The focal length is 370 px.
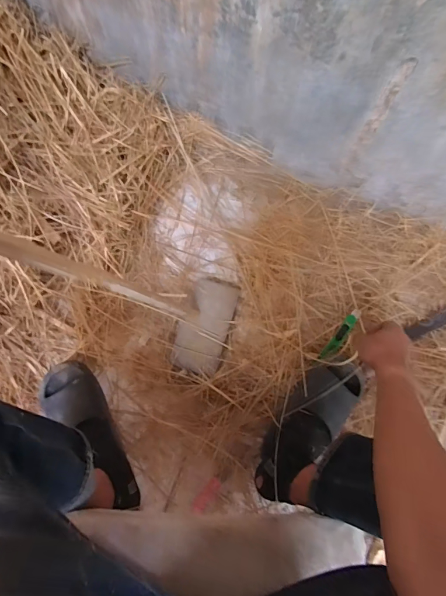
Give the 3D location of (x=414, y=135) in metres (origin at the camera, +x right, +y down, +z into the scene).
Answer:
(0.386, -0.328, 0.756)

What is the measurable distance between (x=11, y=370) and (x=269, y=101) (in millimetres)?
794

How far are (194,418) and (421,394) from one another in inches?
19.44

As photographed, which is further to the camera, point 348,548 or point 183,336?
point 183,336

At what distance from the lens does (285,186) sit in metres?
0.97

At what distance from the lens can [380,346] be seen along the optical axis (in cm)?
58.1

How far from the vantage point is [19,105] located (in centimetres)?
75.1

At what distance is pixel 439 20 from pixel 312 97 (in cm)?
23.8

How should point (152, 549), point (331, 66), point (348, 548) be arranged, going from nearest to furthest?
1. point (152, 549)
2. point (348, 548)
3. point (331, 66)

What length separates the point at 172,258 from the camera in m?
0.93

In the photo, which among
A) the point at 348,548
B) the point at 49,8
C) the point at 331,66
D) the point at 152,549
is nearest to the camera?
the point at 152,549

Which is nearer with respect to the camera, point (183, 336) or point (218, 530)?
point (218, 530)

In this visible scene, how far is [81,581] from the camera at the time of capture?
0.39m

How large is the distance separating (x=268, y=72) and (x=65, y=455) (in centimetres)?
79.4

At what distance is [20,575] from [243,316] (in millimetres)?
619

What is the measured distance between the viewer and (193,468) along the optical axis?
762 millimetres

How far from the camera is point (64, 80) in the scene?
2.535ft

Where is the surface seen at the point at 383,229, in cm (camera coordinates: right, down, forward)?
(39.3, -16.7, 91.5)

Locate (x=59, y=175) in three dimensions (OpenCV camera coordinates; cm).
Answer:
(-36.2, -27.0, 80.5)

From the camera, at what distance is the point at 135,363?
831 mm

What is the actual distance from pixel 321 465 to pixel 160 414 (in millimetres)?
347

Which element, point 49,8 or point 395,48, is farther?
point 49,8

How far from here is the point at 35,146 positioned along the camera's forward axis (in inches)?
30.95
